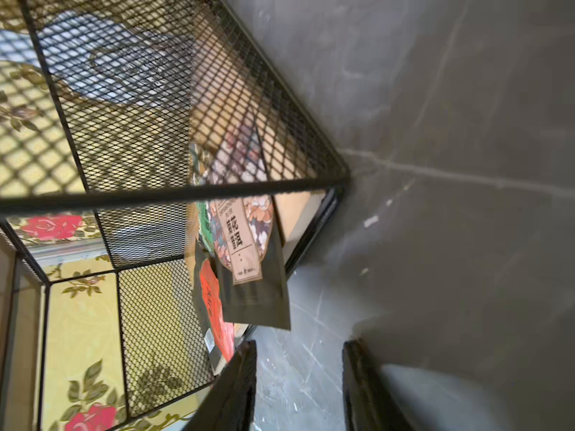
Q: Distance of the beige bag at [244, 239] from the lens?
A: ~12.0cm
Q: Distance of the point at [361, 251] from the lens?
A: ~8.4cm
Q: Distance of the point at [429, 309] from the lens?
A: ~6.6cm
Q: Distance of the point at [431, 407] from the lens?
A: ~6.9cm
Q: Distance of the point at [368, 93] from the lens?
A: ~7.4cm
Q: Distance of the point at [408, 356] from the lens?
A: ~7.4cm
